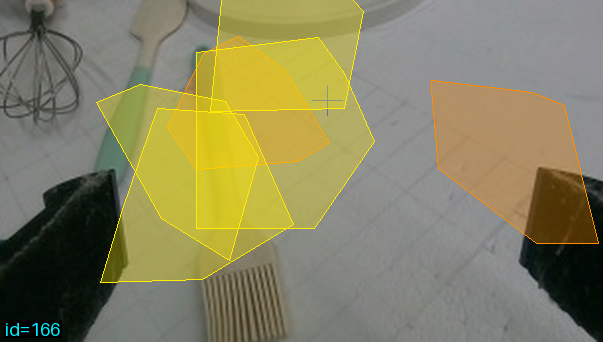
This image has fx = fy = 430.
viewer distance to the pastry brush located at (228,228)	0.184 metres.
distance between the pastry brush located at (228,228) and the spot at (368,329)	0.070 metres.
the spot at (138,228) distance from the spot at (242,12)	0.174 metres.
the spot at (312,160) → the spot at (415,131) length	0.055 metres.
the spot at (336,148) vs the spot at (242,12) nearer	The spot at (336,148).
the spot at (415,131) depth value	0.223 metres.
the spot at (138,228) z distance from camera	0.195 metres.
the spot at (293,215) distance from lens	0.194 metres.
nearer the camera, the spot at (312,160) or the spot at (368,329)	The spot at (368,329).
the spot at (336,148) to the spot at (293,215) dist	0.046 metres.
